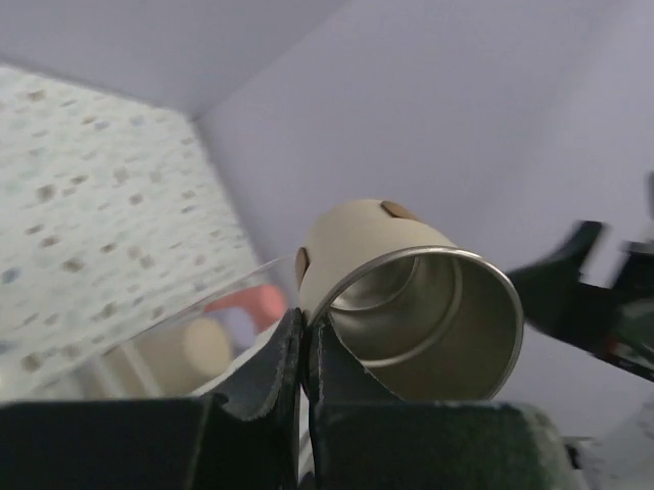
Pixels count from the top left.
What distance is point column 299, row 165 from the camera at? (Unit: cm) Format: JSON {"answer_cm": 85.8}
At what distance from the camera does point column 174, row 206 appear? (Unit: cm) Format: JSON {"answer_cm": 71.6}
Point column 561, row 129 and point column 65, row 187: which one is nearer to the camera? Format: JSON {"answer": "point column 65, row 187"}
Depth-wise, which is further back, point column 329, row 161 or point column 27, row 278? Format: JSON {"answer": "point column 329, row 161"}
